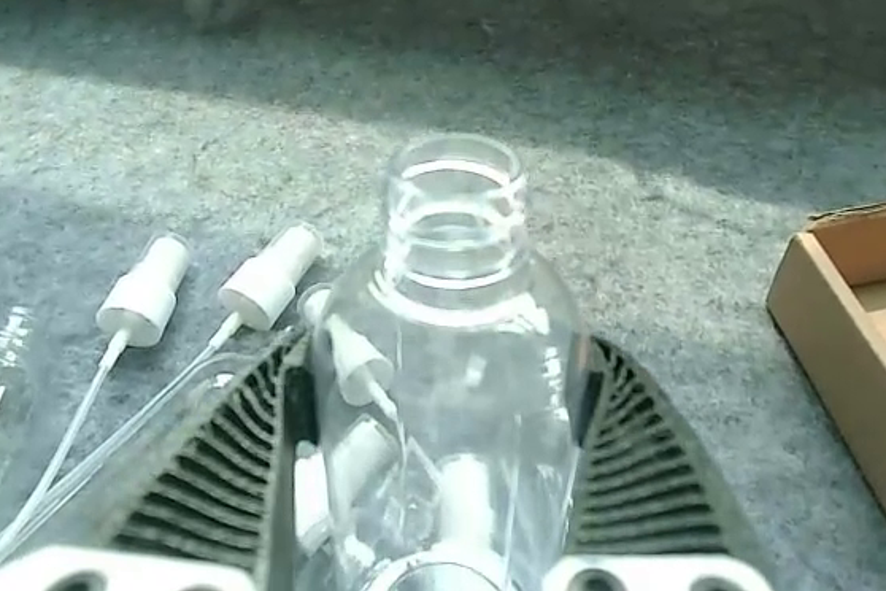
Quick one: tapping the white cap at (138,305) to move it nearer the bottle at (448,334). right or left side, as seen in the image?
left
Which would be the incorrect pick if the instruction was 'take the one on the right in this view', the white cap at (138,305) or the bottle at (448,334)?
the white cap
